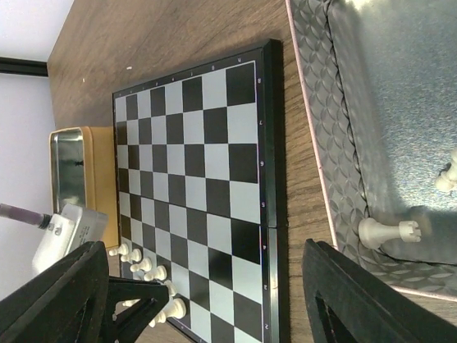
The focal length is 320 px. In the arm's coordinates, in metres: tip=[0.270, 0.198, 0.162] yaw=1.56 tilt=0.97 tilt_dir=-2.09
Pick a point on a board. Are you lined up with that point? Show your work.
Board: pixel (199, 129)
Going straight down, the gripper lands at: (401, 203)
Offset right in the picture ≈ -0.167 m
Offset up in the picture ≈ 0.046 m
Picture right, in the arm's axes = (cos(yaw), sin(yaw)) = (cos(1.56), sin(1.56)) = (0.011, 1.000)
Picture up, in the arm's axes = (-sin(yaw), cos(yaw)) = (-1.000, 0.011)
Move = offset right * picture right + offset up * picture up = -0.167 * (0.011, 1.000) + 0.046 * (-1.000, 0.011) = (-0.048, -0.166) m
New position = tip + move = (0.270, 0.198) + (-0.048, -0.166) = (0.222, 0.032) m
Distance to move = sqrt((-0.048)^2 + (-0.166)^2) = 0.173 m
Lined up (within 0.02 m)? 0.173 >= 0.02, so no
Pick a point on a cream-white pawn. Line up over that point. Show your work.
Cream-white pawn: pixel (176, 310)
Going straight down, the gripper lands at: (401, 203)
Offset right in the picture ≈ -0.199 m
Offset up in the picture ≈ -0.140 m
Picture right, in the arm's axes = (cos(yaw), sin(yaw)) = (cos(1.56), sin(1.56)) = (0.011, 1.000)
Picture up, in the arm's axes = (-sin(yaw), cos(yaw)) = (-1.000, 0.011)
Move = offset right * picture right + offset up * picture up = -0.199 * (0.011, 1.000) + (-0.140) * (-1.000, 0.011) = (0.138, -0.201) m
New position = tip + move = (0.270, 0.198) + (0.138, -0.201) = (0.408, -0.003) m
Distance to move = sqrt(0.138^2 + (-0.201)^2) = 0.244 m
Lined up before the move (within 0.02 m)? 0.244 >= 0.02, so no
